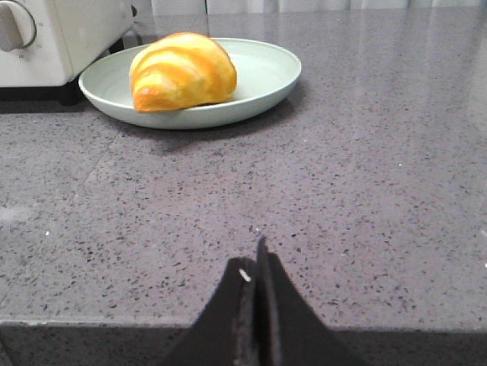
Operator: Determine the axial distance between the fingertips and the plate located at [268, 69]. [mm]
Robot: About 325 millimetres, forward only.
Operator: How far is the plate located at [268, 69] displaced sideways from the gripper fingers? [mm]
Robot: 17 millimetres right to line up with the plate located at [268, 69].
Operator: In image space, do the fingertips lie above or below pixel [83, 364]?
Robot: In the frame, the fingertips are above pixel [83, 364].
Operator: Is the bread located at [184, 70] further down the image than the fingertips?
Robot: No.
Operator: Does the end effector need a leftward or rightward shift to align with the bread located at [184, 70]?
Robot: Looks like left.
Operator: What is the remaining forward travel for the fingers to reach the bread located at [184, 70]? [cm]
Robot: Close to 19.3 centimetres.
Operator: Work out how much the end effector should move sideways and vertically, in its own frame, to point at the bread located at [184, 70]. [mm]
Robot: The sideways and vertical offset from the gripper's axis to the bread located at [184, 70] is 47 millimetres left and 38 millimetres up.
